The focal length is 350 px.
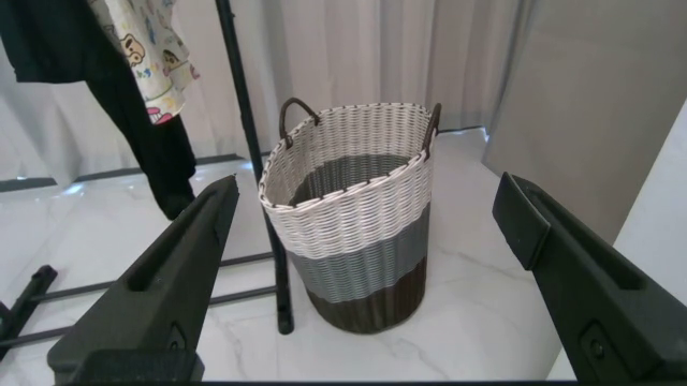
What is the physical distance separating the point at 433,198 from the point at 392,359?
0.66 m

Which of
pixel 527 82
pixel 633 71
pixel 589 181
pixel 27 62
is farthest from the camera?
pixel 527 82

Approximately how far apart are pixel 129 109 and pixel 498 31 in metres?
1.50

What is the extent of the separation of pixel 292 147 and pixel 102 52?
38.3 cm

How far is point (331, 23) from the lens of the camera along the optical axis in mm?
1377

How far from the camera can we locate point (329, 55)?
1446mm

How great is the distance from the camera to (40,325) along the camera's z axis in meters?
0.93

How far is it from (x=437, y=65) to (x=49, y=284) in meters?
1.65

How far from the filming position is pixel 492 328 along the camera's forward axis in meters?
0.85

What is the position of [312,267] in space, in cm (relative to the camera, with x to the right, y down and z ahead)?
(-5.5, 14.3, 68.3)

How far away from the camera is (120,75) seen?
56.0 cm

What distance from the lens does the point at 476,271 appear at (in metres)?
1.00

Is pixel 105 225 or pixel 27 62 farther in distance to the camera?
pixel 105 225

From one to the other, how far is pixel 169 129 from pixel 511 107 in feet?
4.01

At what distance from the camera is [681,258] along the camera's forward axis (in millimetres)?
295

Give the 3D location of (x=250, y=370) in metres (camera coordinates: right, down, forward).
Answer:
(-0.212, 0.412, 0.808)

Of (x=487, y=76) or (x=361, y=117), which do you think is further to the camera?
(x=487, y=76)

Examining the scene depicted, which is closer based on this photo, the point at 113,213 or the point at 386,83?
the point at 113,213

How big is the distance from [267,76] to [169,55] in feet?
2.79

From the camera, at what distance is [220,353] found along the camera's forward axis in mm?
848

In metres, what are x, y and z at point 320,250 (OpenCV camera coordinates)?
(-0.038, 0.102, 0.637)

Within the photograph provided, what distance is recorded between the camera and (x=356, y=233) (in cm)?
62.4

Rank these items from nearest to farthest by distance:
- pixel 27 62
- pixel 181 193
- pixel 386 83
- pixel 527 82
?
pixel 27 62 < pixel 181 193 < pixel 527 82 < pixel 386 83
